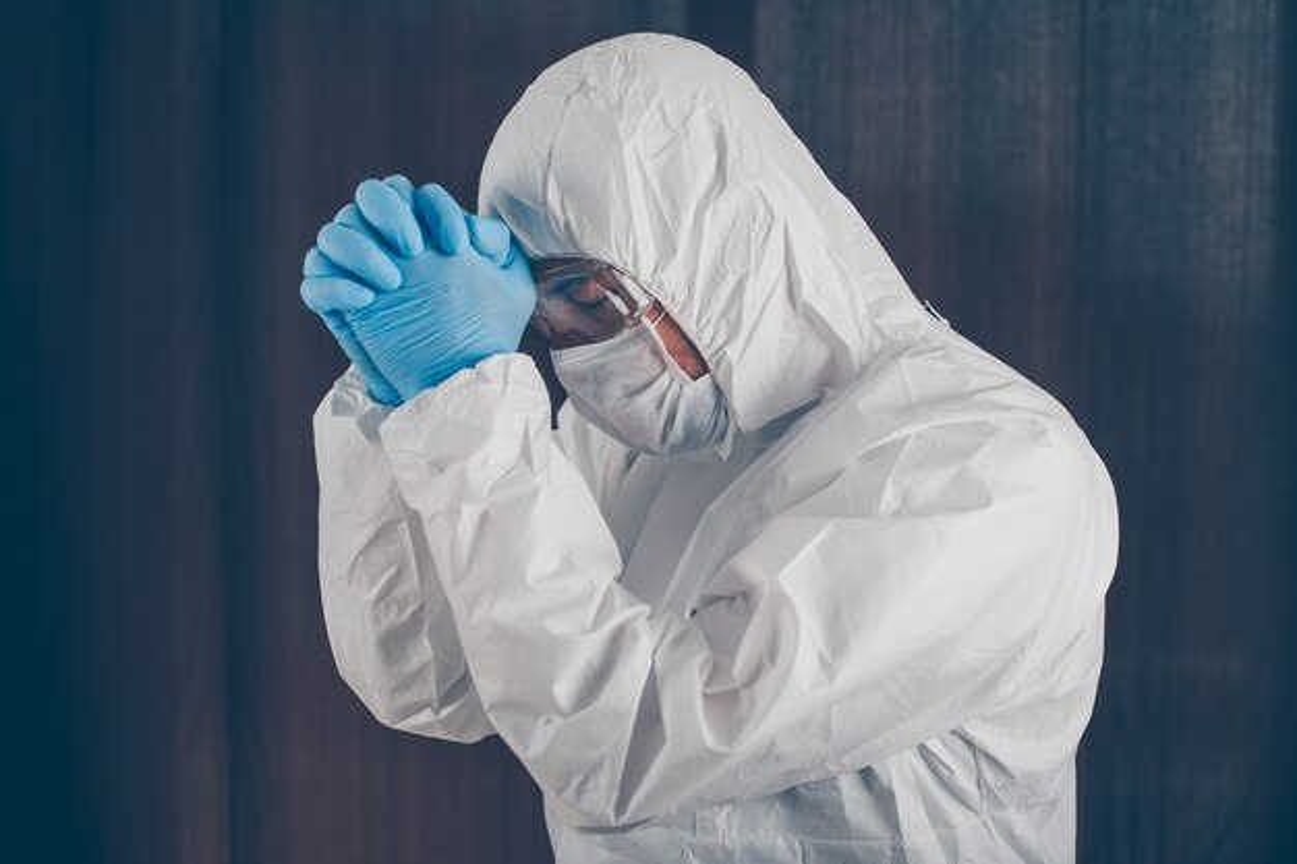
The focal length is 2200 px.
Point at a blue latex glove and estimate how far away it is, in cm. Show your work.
Position in the image: (425, 286)
Edge pixels: (324, 228), (519, 340)
Size in pixels = sqrt((519 - 324)^2 + (340 - 228)^2) = 225 px
True size: about 14.0 cm
Depth = focal length * true size / size in pixels = 2200 * 14.0 / 225 = 136.9 cm
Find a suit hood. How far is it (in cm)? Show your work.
Position in the image: (703, 216)
Edge pixels: (533, 83), (873, 357)
Size in pixels = sqrt((873 - 533)^2 + (357 - 83)^2) = 437 px
True size: about 28.4 cm
Depth = focal length * true size / size in pixels = 2200 * 28.4 / 437 = 143.0 cm
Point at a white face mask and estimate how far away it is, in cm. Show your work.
Position in the image: (643, 394)
Edge pixels: (552, 351), (724, 434)
Size in pixels = sqrt((724 - 552)^2 + (434 - 351)^2) = 191 px
True size: about 12.8 cm
Depth = focal length * true size / size in pixels = 2200 * 12.8 / 191 = 147.4 cm
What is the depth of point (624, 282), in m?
1.436
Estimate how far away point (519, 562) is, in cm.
129.9
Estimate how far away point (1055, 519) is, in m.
1.328
